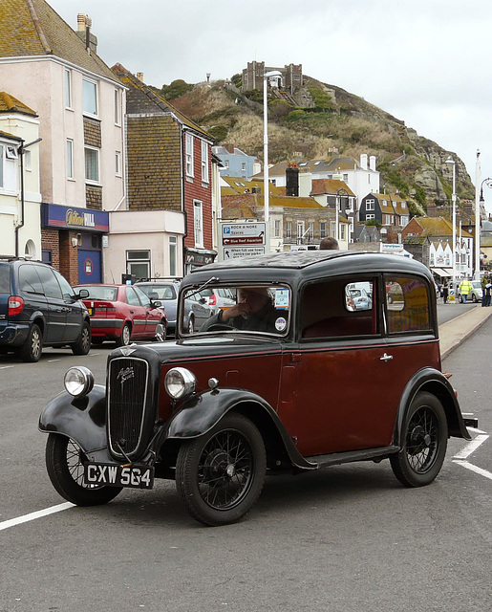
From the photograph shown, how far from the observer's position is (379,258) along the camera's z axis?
8.05 m

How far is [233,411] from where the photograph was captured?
6590 mm

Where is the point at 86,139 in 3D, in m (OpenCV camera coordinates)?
(-6.57, -6.87, 42.12)

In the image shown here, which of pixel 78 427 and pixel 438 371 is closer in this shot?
pixel 78 427

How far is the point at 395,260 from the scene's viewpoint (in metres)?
8.22

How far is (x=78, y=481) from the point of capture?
747cm

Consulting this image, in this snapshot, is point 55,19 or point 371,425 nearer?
point 371,425

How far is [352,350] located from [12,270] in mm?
12915

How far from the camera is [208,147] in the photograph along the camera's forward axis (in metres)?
52.2

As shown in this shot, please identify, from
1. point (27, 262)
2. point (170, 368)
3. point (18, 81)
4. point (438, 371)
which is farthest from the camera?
point (18, 81)

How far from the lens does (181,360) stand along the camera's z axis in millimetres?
6633

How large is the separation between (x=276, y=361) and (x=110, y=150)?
38.8m

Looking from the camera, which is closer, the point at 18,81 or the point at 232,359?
the point at 232,359

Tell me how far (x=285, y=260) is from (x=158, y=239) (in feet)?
122

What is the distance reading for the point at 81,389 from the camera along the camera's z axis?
703 centimetres

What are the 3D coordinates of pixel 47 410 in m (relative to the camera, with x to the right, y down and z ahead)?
(-1.38, 0.73, 7.10)

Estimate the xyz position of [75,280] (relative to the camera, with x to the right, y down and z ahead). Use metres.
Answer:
(-6.68, -1.00, 40.19)

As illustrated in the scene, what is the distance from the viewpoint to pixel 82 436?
22.5ft

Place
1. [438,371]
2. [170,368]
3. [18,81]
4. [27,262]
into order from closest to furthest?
[170,368], [438,371], [27,262], [18,81]

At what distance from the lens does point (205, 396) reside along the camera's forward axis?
6.48 meters

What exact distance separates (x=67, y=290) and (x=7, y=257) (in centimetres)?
179

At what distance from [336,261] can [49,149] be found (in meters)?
32.6

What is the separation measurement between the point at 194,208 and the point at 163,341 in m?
42.8
